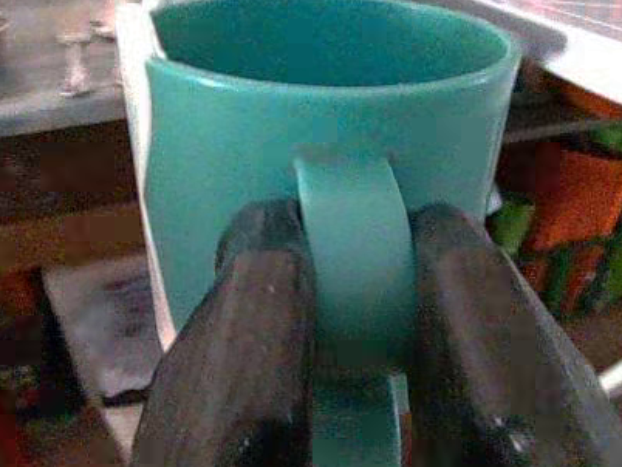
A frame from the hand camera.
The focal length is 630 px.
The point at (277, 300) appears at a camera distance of 6.9 centimeters.
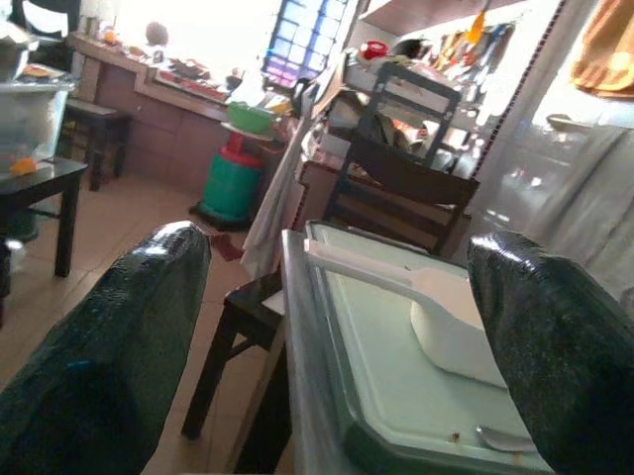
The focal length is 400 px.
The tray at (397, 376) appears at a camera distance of 26.9 centimeters.
